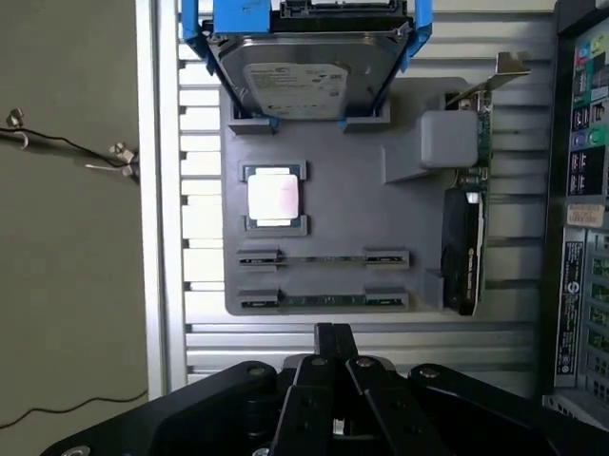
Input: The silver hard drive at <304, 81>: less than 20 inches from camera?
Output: yes
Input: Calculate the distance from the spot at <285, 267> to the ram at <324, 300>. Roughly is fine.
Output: 2 inches
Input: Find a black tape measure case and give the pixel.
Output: can't see any black tape measure case
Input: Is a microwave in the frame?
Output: no
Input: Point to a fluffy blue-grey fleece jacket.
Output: fluffy blue-grey fleece jacket not found
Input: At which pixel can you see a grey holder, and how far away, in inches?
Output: <352, 219>, 13 inches
